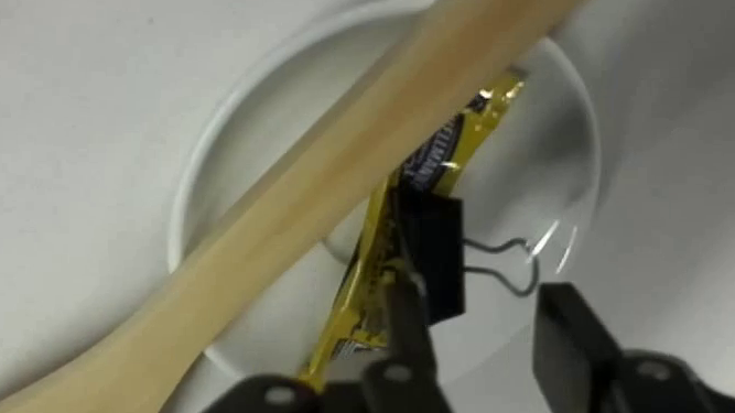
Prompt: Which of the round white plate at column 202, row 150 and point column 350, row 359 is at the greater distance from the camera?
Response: Point column 350, row 359 is further.

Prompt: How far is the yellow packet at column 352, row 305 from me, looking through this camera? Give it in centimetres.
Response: That's 21.5 centimetres.

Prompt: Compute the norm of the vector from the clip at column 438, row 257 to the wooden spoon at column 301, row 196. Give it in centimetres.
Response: I get 3.9 centimetres.

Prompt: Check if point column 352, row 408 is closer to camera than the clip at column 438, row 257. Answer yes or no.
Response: Yes.

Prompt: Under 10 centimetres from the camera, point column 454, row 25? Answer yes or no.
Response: No.

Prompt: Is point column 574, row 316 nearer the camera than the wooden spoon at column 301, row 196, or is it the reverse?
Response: That's point column 574, row 316.

